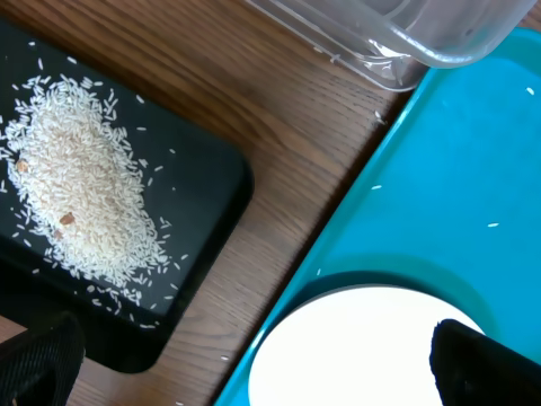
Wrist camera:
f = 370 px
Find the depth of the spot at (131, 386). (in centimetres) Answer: around 31.6 cm
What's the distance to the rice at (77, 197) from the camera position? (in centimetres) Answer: around 26.3 cm
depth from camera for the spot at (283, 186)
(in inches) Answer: around 10.3 in
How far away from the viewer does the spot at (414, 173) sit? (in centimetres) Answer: around 25.4 cm
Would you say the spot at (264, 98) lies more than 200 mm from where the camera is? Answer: yes
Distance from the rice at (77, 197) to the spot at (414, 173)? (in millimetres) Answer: around 241 mm
